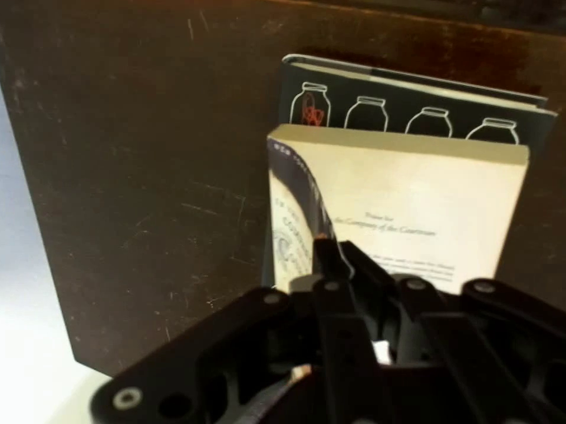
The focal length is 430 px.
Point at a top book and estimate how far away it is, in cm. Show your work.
Pixel: (339, 95)
Opposite edges: (281, 87), (552, 126)
Apparent size = sqrt((552 - 281)**2 + (126 - 87)**2) = 274 px
Real size ~ 14.4 cm
Depth = focal length * real size / apparent size = 430 * 14.4 / 274 = 22.6 cm
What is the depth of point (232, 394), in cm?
10.6
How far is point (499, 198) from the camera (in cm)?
20.5
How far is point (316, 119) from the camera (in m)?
0.259
